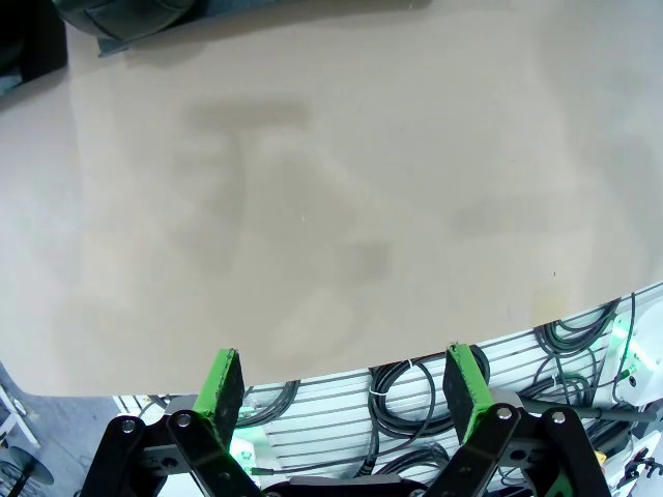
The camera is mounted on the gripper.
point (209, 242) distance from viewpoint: 26.8 centimeters
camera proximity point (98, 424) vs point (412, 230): point (412, 230)
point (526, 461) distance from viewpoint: 8.5 centimeters
